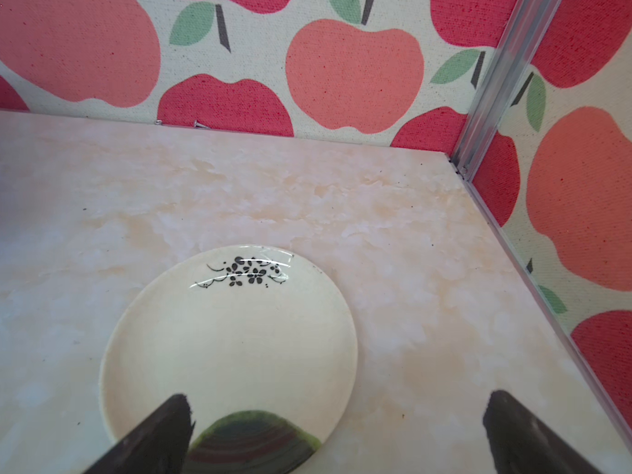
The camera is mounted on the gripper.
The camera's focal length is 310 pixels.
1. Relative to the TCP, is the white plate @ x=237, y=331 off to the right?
No
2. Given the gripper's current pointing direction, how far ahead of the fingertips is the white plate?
That'd be 10.5 cm.
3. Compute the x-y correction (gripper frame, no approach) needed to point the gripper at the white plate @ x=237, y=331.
The gripper should go 6.9 cm to the left and 6.8 cm down.
